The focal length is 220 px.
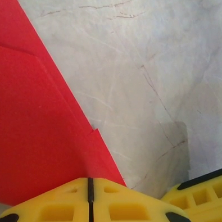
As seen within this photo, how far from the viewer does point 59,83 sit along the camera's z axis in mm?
80

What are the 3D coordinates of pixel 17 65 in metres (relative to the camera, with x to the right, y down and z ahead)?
(-0.030, -0.015, 0.069)

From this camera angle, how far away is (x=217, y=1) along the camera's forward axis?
0.148m

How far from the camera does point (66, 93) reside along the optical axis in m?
0.083

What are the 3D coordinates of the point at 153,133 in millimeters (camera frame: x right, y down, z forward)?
(22, 12, 121)

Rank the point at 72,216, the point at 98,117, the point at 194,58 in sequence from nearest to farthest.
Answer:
the point at 72,216 → the point at 98,117 → the point at 194,58

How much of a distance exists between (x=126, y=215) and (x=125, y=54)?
6.7 centimetres

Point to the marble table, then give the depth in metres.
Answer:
(165, 55), 0.121 metres

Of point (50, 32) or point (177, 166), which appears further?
point (177, 166)

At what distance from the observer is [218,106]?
16.4cm

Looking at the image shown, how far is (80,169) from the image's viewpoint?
0.294ft

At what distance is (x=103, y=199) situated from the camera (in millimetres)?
71

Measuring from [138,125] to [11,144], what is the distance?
0.063 metres

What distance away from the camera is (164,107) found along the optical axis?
0.125 meters

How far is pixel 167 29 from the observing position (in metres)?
0.119

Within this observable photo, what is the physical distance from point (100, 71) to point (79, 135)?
0.029 m

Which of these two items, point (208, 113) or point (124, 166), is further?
point (208, 113)

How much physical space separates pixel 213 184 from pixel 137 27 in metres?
0.091
